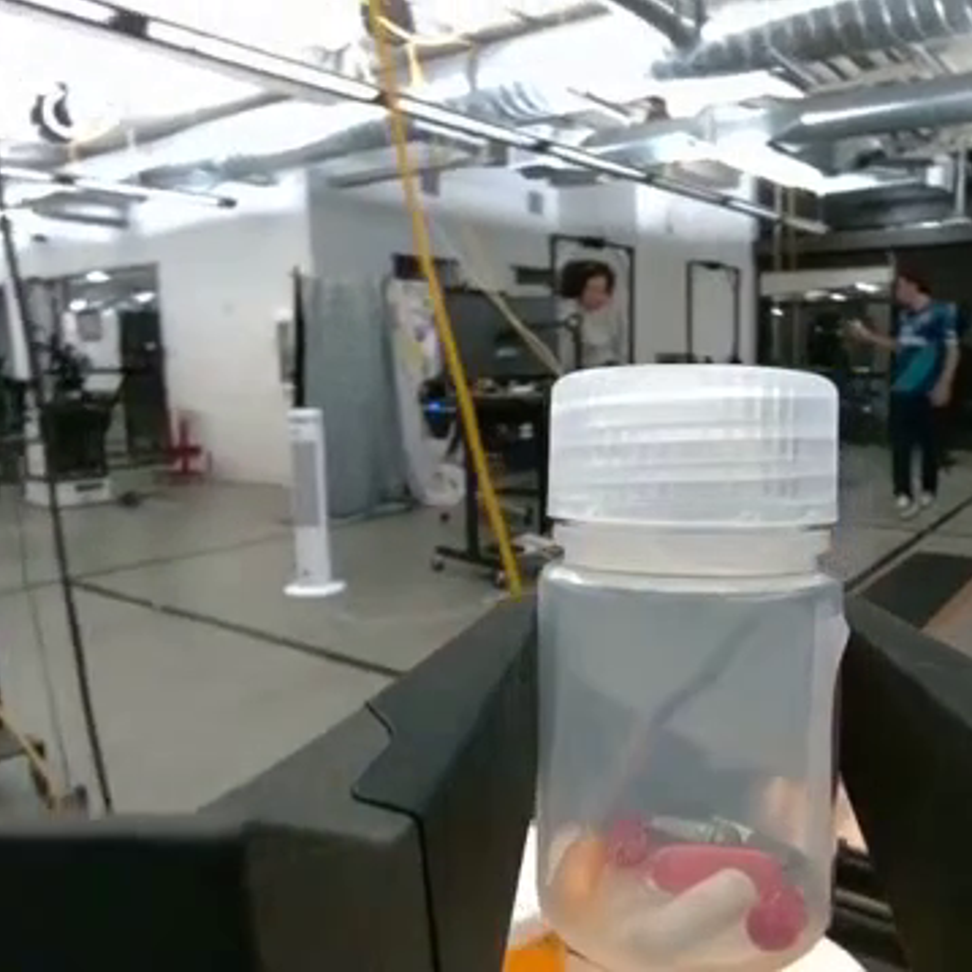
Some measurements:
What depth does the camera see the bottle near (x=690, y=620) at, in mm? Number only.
91
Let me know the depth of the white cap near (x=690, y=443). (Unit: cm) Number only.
9.2
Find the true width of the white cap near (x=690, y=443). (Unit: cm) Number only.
1.7
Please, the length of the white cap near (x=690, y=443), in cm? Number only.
3.2
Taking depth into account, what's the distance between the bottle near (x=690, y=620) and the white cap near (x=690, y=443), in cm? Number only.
1.8
